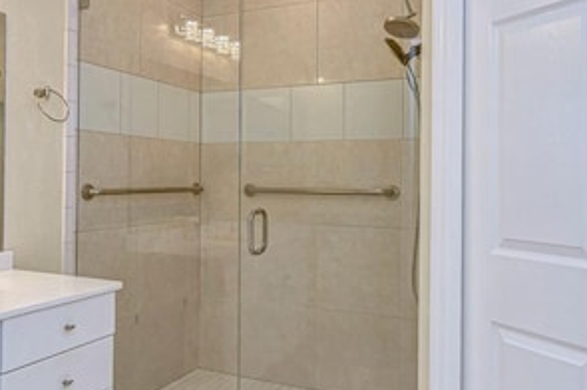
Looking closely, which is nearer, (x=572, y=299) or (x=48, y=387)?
(x=572, y=299)

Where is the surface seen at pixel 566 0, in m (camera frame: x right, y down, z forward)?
(0.63, -0.45, 1.34)

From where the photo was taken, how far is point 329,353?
2824mm

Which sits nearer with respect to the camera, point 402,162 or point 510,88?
point 510,88

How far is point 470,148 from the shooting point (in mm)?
1594

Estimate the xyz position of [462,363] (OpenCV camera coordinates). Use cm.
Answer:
(46, 45, 164)

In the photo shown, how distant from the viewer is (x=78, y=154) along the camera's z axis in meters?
2.48

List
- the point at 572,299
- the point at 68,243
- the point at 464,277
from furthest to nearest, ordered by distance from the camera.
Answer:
the point at 68,243 > the point at 464,277 > the point at 572,299

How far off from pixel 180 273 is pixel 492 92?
1.93 metres

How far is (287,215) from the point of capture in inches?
109

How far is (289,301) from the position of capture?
2.83m

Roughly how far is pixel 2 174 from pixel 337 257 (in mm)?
1550

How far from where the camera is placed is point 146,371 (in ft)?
9.15

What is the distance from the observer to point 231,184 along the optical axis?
2.81 metres

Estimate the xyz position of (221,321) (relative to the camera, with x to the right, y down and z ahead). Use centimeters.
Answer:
(-38, 64, 294)

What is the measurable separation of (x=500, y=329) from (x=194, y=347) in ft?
6.12

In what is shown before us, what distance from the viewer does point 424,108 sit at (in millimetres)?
1679

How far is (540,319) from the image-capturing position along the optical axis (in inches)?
56.9

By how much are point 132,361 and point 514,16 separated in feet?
7.24

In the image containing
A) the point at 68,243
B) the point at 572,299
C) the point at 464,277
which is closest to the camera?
the point at 572,299

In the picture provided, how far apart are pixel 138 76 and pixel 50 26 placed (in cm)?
50

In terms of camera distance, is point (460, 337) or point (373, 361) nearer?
point (460, 337)

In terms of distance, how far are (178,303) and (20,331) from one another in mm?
1433
